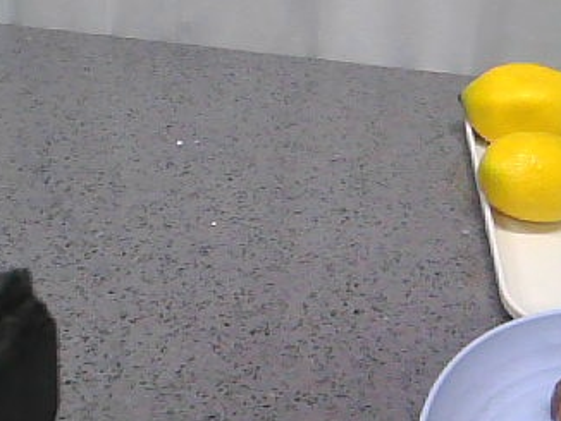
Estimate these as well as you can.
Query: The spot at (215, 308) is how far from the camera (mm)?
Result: about 447 mm
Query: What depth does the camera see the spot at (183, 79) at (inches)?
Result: about 27.0 in
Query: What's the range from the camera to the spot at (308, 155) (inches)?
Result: about 23.2 in
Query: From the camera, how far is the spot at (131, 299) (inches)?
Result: about 17.7 in
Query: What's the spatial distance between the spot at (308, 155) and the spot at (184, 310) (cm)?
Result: about 18.4 cm
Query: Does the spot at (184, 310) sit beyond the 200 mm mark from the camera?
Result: yes
